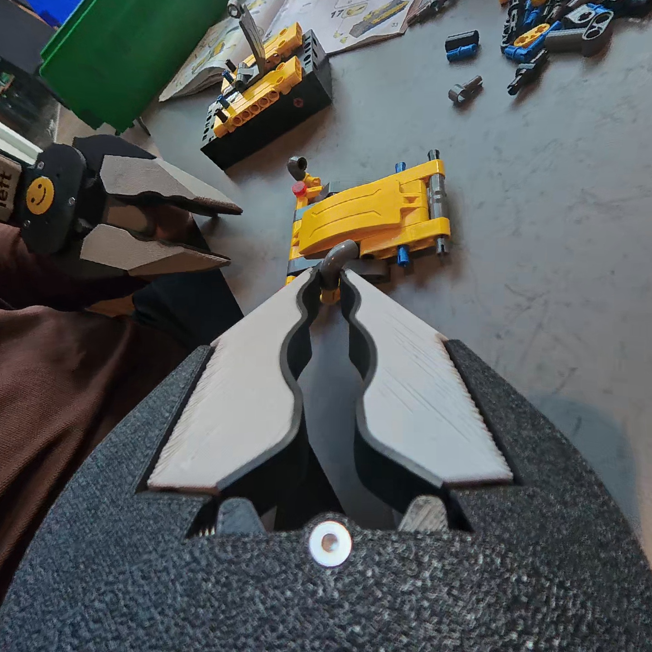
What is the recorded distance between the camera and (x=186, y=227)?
0.292 m

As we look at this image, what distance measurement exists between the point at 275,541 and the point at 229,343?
0.054 meters

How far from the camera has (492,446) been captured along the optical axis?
0.232ft

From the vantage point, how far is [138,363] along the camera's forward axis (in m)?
0.335

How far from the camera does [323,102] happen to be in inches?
9.65

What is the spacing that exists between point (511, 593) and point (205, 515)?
0.150 ft

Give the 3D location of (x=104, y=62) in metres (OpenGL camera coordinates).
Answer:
(-0.273, 0.325, -0.441)

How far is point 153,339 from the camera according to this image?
370mm

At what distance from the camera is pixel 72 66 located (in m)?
0.426

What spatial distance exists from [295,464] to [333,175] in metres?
0.183

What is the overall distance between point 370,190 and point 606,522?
0.457 feet

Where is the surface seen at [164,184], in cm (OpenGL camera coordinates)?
(-9.5, 8.4, -21.5)

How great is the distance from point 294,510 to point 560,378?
109 millimetres

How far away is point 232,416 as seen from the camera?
0.077m

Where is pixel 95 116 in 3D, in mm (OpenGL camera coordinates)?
(-301, 274, -471)

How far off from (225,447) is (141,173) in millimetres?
211

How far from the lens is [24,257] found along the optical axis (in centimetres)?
33.1

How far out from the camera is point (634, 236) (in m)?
0.116
